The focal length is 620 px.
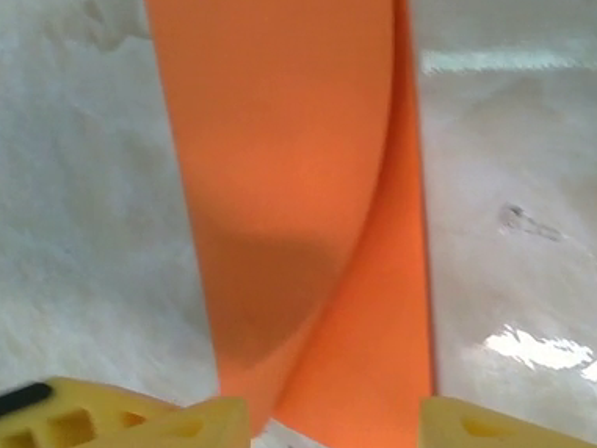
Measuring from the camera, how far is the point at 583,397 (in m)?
0.134

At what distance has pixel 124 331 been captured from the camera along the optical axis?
0.915 feet

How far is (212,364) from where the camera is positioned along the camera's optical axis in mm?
236

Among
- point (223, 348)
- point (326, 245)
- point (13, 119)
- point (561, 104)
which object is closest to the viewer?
point (561, 104)

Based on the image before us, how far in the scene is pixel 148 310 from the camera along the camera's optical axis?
0.852ft

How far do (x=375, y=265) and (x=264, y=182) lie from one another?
4.5 centimetres

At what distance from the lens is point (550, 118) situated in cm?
12.2

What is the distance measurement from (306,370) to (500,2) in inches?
4.92

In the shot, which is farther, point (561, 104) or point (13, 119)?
point (13, 119)

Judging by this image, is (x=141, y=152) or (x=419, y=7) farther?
(x=141, y=152)

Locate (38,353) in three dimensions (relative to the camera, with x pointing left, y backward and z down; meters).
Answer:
(0.148, -0.361, 0.073)

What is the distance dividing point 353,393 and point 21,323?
25.5 cm

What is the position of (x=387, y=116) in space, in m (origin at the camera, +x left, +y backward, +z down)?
(-0.022, -0.150, -0.026)

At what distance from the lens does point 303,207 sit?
17.9cm

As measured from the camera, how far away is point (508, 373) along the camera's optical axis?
14.6cm

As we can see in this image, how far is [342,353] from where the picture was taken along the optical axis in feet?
0.604

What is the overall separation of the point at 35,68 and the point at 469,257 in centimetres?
21.6

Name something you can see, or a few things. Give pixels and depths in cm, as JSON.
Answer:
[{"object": "paper", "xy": [285, 93], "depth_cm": 17.2}]
